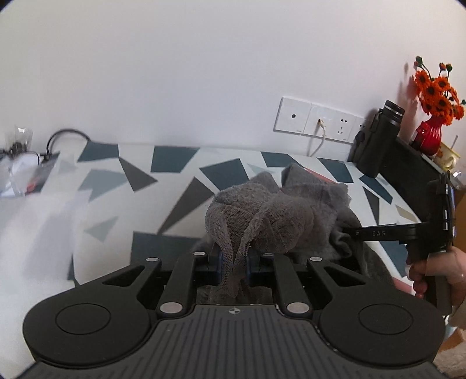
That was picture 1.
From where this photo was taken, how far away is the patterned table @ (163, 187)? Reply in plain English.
The distance between the lens and the patterned table @ (163, 187) is 38.7 cm.
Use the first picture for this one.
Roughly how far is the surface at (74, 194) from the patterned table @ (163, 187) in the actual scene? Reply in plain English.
The segment joining the surface at (74, 194) and the patterned table @ (163, 187) has a length of 17.7 cm.
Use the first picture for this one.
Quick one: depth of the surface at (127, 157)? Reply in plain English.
The z-distance from the camera to the surface at (127, 157) is 44.0 cm.
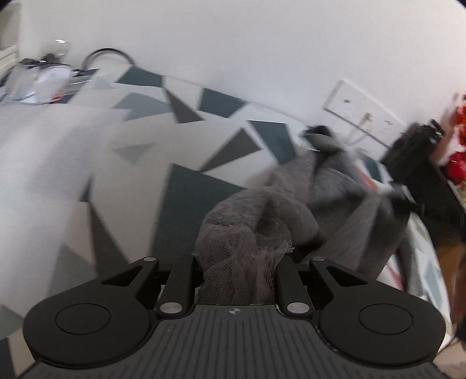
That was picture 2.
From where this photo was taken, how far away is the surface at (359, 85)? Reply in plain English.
The camera is separated from the surface at (359, 85) by 43.2 cm.
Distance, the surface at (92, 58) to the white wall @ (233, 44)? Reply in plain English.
The surface at (92, 58) and the white wall @ (233, 44) sit about 33.7 cm from each other.
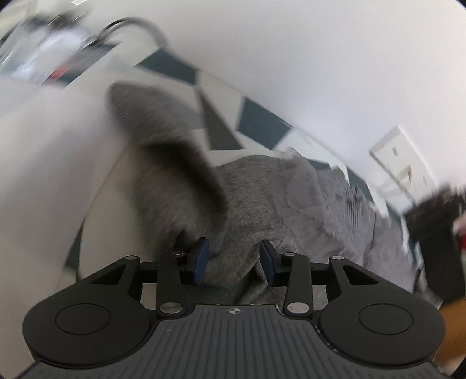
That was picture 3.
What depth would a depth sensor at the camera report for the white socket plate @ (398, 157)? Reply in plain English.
The distance from the camera to the white socket plate @ (398, 157) comes out to 39.5 cm.
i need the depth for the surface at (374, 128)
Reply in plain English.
From the lens, the surface at (374, 128) is about 36.6 cm away.
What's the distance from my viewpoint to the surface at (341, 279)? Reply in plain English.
Measured from the camera, the surface at (341, 279) is 7.3 cm away.
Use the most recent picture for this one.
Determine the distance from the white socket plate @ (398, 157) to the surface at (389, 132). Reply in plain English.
From the white socket plate @ (398, 157) to the surface at (389, 132) it is 7.8 cm.
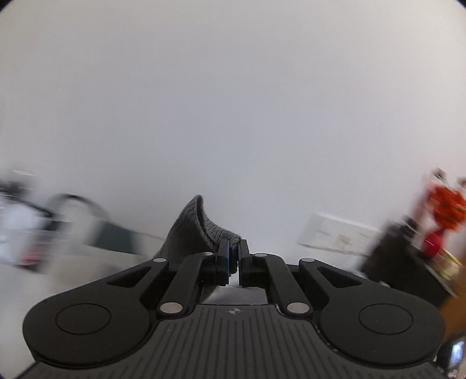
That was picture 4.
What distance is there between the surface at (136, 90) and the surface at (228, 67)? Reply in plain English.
Taking depth into account, the surface at (136, 90) and the surface at (228, 67) are 16.5 cm apart.
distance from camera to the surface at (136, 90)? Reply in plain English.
In camera coordinates, the surface at (136, 90) has a depth of 32.1 cm.
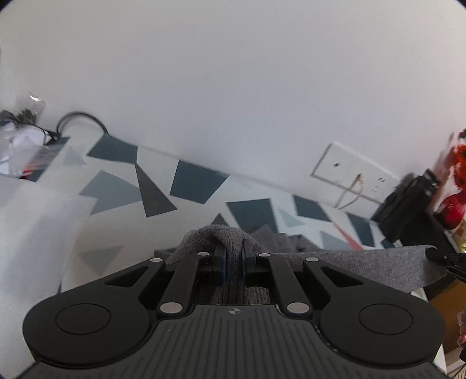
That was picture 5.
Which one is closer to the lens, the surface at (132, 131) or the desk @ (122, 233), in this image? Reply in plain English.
Of the surface at (132, 131) and the desk @ (122, 233), the camera is closer to the desk @ (122, 233).
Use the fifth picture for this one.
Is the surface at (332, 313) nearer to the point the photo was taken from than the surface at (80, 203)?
yes
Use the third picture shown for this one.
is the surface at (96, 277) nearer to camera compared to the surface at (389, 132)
yes
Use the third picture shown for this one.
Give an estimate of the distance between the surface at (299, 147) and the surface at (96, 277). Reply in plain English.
Measured in 3D, the distance from the surface at (299, 147) to the surface at (96, 277) is 35.5 cm.
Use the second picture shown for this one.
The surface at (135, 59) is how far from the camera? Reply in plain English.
The camera depth at the surface at (135, 59) is 39.3 cm.
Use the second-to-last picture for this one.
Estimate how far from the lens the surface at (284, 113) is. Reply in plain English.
The z-distance from the camera to the surface at (284, 113) is 38.3 cm.
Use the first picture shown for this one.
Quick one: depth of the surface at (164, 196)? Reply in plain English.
The surface at (164, 196) lies at roughly 36.8 cm from the camera.
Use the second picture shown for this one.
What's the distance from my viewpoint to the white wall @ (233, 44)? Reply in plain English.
The camera sees the white wall @ (233, 44) at a depth of 38.5 cm.
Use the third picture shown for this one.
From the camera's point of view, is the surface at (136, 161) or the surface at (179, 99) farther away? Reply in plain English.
Of the surface at (179, 99) and the surface at (136, 161), the more remote from the camera is the surface at (179, 99).
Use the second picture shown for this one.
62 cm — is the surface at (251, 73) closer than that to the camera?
yes
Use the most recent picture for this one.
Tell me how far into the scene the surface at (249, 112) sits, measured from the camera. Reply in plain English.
The photo places the surface at (249, 112) at a depth of 40.1 cm.
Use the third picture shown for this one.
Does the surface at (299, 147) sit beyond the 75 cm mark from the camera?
no
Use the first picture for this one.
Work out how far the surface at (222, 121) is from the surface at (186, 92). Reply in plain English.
The surface at (222, 121) and the surface at (186, 92) sit about 11.4 cm from each other.
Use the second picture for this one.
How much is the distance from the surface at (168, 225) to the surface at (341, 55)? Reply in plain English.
A string stretched from the surface at (168, 225) to the surface at (341, 55) would measure 50.1 cm.
